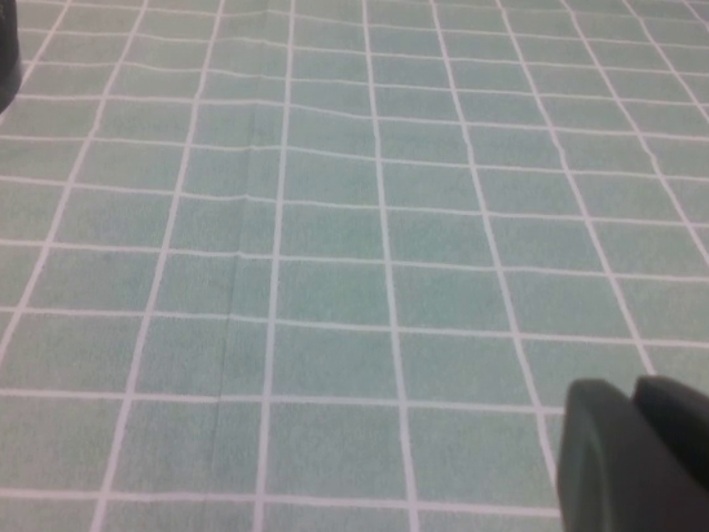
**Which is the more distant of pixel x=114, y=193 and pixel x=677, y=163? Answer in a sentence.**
Pixel x=677, y=163 is deeper.

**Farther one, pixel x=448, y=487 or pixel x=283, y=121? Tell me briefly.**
pixel x=283, y=121

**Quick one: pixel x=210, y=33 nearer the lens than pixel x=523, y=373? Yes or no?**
No

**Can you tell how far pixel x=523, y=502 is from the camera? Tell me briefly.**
Depth: 263mm.

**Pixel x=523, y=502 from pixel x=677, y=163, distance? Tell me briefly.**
About 254mm, straight-line.

